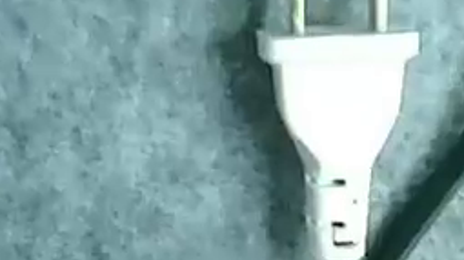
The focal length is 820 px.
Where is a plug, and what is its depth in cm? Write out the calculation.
Position in the image: (335, 79)
Endpoints: (281, 109), (403, 74)
Apparent size = √((403 - 281)² + (109 - 74)²) = 127 px
True size ≈ 1.8 cm
Distance = focal length · true size / apparent size = 820 · 1.8 / 127 = 11.6 cm
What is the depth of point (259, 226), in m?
0.140
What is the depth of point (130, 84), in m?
0.130
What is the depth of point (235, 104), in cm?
13.2
